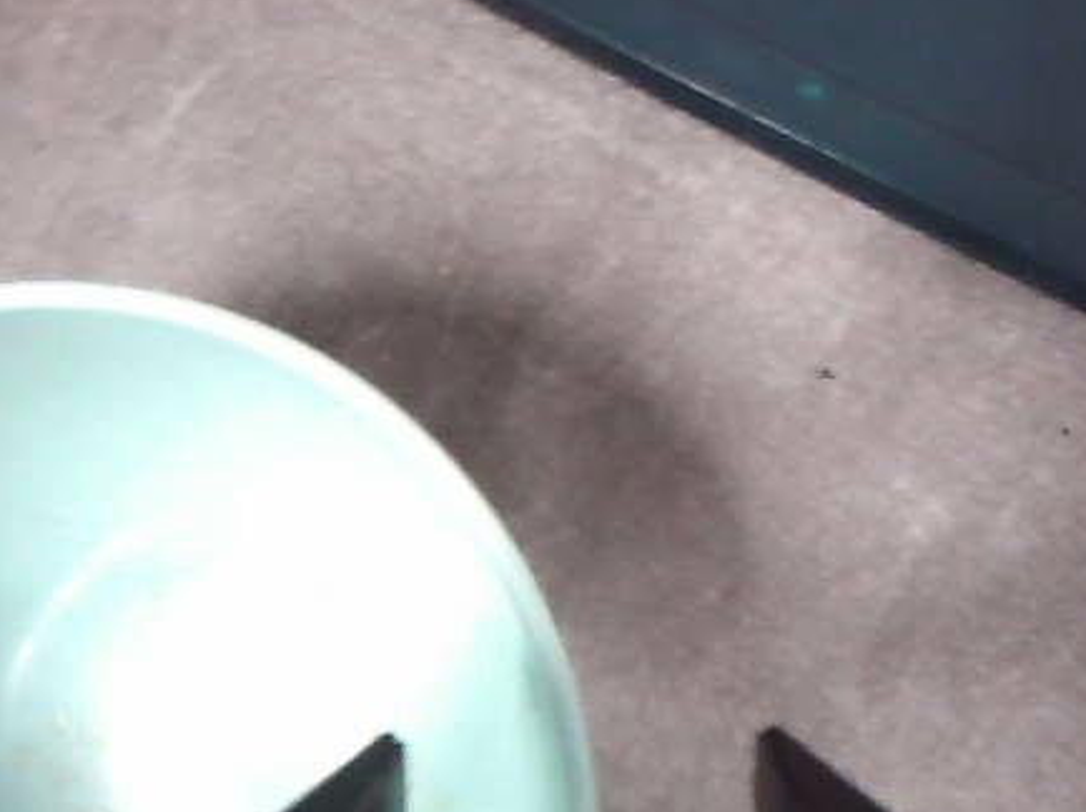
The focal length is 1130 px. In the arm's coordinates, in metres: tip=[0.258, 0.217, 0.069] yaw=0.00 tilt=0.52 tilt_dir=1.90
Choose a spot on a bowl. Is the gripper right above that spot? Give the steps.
Bowl: pixel (111, 562)
Going straight down, the gripper lands at: (583, 769)
Offset right in the picture ≈ -0.075 m
Offset up in the picture ≈ 0.024 m
Picture right, in the arm's axes = (cos(yaw), sin(yaw)) = (cos(0.00), sin(0.00)) = (1.000, 0.000)
Picture up, in the arm's axes = (-sin(yaw), cos(yaw)) = (0.000, 1.000)
Move = offset right × picture right + offset up × picture up = -0.075 × (1.000, 0.000) + 0.024 × (0.000, 1.000) = (-0.075, 0.024) m
Target = tip + move = (0.258, 0.217) + (-0.075, 0.024) = (0.183, 0.241) m
Distance to move = √((-0.075)² + 0.024²) = 0.079 m
Lined up (within 0.02 m)? 0.079 ≥ 0.02, so no
